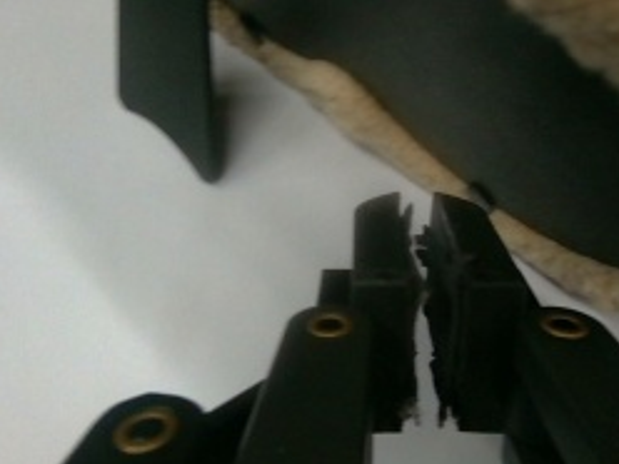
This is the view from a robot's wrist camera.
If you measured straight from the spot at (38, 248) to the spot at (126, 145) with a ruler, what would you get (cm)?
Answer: 4.1 cm
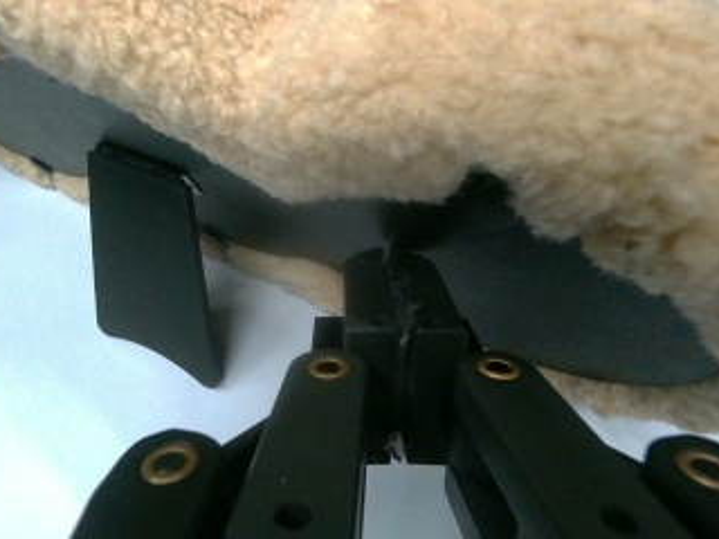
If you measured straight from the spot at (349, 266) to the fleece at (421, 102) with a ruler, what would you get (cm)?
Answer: 4.2 cm
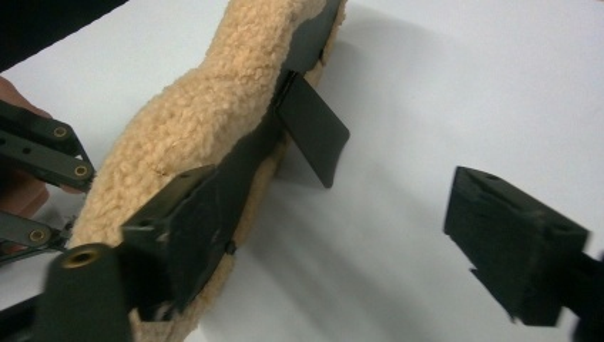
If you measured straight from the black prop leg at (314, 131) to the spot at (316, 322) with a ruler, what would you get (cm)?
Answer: 11.3 cm
